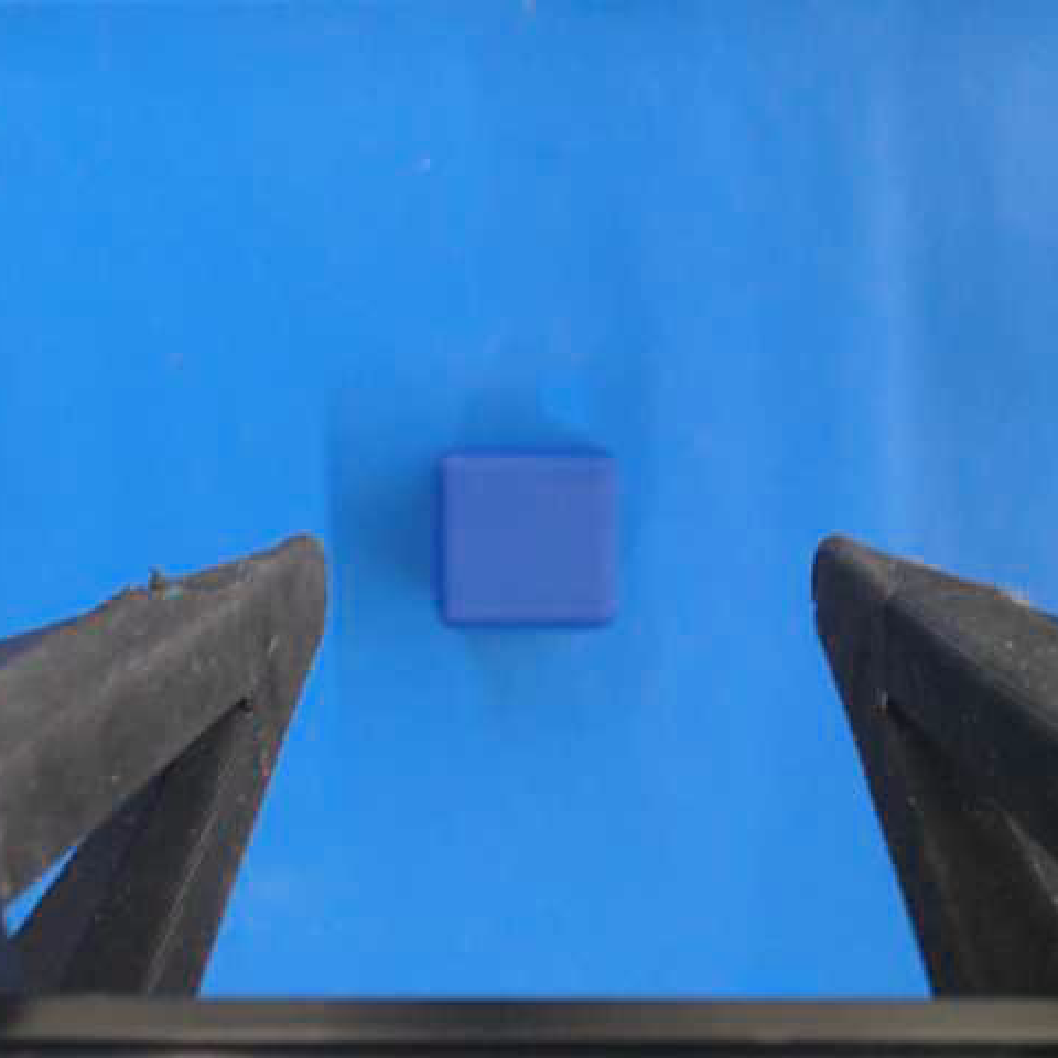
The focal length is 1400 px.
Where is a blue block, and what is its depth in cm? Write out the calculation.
Pixel: (527, 536)
Edge pixels: (435, 534), (618, 534)
Span in pixels = 618 - 435 = 183 px
True span ≈ 4.0 cm
Depth = focal length * true span / span in pixels = 1400 * 4.0 / 183 = 30.6 cm
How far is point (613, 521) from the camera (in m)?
0.311
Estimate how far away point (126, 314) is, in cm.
34.3
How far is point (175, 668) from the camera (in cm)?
12.2
